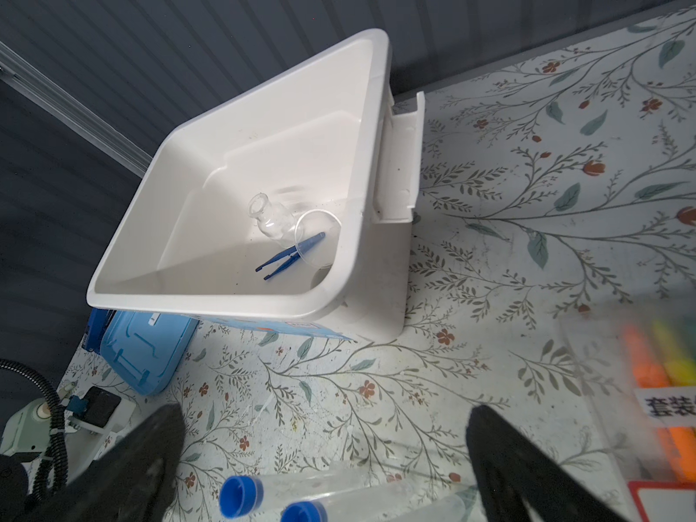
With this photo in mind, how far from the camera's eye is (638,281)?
24.2 cm

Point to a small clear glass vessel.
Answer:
(269, 216)

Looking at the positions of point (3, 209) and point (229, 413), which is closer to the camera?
point (229, 413)

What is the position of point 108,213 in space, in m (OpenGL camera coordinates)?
(-0.621, 0.115, -0.709)

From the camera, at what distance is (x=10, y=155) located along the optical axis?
552 millimetres

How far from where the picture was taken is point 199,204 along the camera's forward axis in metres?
0.404

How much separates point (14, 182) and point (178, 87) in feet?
1.316

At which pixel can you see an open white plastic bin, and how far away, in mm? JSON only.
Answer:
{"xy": [240, 135], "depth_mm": 354}

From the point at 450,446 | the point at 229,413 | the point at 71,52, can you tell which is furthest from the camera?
the point at 71,52

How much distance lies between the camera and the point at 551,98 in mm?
339

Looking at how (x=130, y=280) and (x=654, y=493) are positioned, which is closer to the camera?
(x=654, y=493)

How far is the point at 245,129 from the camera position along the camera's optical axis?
13.62 inches

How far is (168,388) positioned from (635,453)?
51.0cm

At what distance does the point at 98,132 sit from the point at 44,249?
0.292 metres

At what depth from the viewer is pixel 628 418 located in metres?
0.214

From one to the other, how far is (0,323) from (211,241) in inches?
21.06

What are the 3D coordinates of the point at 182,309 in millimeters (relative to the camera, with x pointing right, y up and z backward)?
(-121, -33, -205)

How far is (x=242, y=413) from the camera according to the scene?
0.351 meters

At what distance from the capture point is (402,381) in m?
0.287
